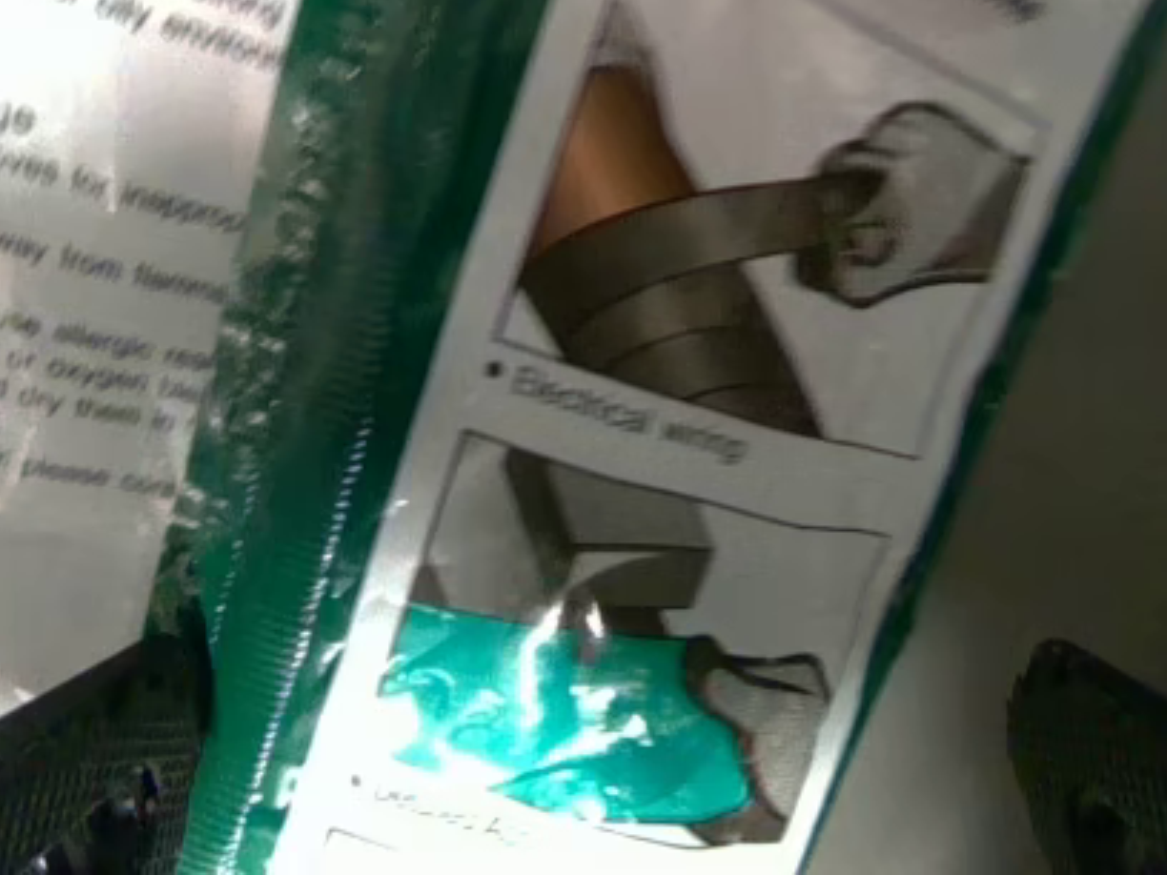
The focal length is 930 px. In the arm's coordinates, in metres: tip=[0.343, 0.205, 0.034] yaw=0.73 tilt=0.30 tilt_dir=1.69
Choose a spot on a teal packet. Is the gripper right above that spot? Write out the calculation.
Teal packet: pixel (516, 255)
Spot straight below the gripper: (569, 614)
Error right in the picture ≈ -0.007 m
Error up in the picture ≈ 0.044 m
Picture right, in the arm's axes = (cos(yaw), sin(yaw)) = (cos(0.73), sin(0.73)) = (0.745, 0.667)
Picture up, in the arm's axes = (-sin(yaw), cos(yaw)) = (-0.667, 0.745)
Move = error right × picture right + error up × picture up = -0.007 × (0.745, 0.667) + 0.044 × (-0.667, 0.745) = (-0.035, 0.028) m
Target = tip + move = (0.343, 0.205) + (-0.035, 0.028) = (0.308, 0.233) m
Length of the move = √((-0.035)² + 0.028²) = 0.045 m
Lined up (within 0.02 m)? 0.045 ≥ 0.02, so no
